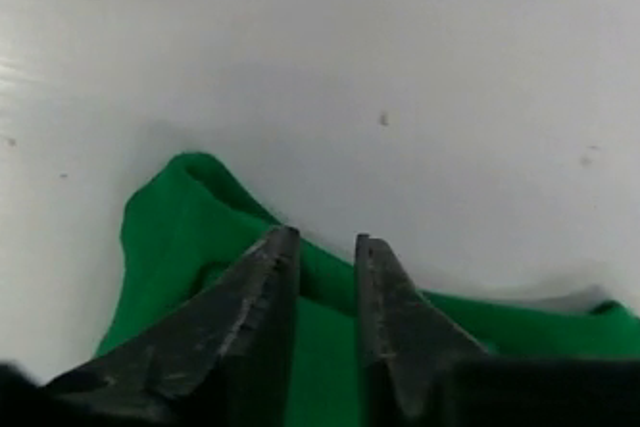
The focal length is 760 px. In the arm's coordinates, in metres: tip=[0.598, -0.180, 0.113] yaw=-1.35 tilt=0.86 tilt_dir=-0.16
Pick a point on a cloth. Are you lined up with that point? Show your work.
Cloth: pixel (193, 220)
Going straight down, the gripper lands at: (224, 191)
Gap right in the picture ≈ -0.010 m
Gap up in the picture ≈ -0.007 m
Picture right, in the arm's axes = (cos(yaw), sin(yaw)) = (cos(-1.35), sin(-1.35)) = (0.219, -0.976)
Picture up, in the arm's axes = (-sin(yaw), cos(yaw)) = (0.976, 0.219)
Move = gap right · picture right + gap up · picture up = -0.010 · (0.219, -0.976) + (-0.007) · (0.976, 0.219) = (-0.009, 0.008) m
Goal = tip + move = (0.598, -0.180) + (-0.009, 0.008) = (0.589, -0.172) m
Distance to move = √((-0.009)² + 0.008²) = 0.012 m
Lined up (within 0.02 m)? 0.012 < 0.02, so yes
